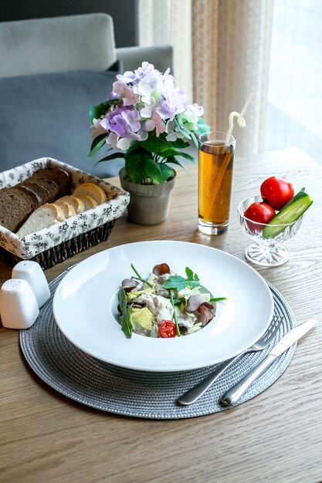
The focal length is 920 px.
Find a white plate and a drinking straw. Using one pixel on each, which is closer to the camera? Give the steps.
White plate: at (152, 353), depth ≈ 116.6 cm
Drinking straw: at (228, 154), depth ≈ 141.6 cm
Compare the depths: 116.6 < 141.6
Closer: white plate
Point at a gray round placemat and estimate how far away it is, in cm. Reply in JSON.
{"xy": [136, 383], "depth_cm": 116.1}
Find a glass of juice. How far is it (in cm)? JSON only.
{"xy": [215, 181], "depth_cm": 143.6}
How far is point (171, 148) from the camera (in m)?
1.424
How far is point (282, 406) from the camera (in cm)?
112.7
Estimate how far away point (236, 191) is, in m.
1.610
